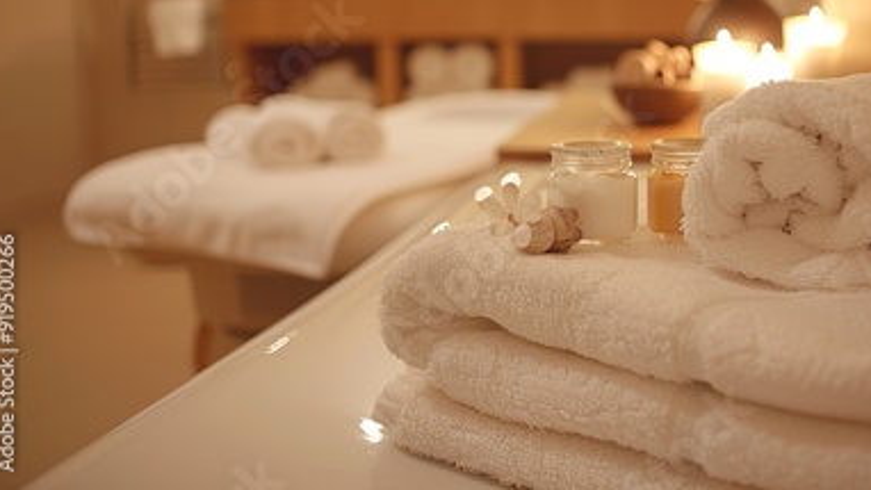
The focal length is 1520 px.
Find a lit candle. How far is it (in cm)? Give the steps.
Pixel: (719, 69)
Opposite edges: (705, 115), (728, 33)
Size in pixels = √((728 − 705)² + (115 − 33)²) = 85 px
Actual size ≈ 12.1 cm
Distance = focal length × actual size / size in pixels = 1520 × 12.1 / 85 = 216.4 cm
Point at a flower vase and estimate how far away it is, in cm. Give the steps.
Pixel: (737, 12)
Opposite edges: (689, 19), (776, 12)
Size in pixels = √((776 − 689)² + (19 − 12)²) = 87 px
Actual size ≈ 13.9 cm
Distance = focal length × actual size / size in pixels = 1520 × 13.9 / 87 = 242.9 cm
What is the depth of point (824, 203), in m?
1.303
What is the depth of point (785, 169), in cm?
130.3
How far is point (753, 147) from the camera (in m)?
1.308
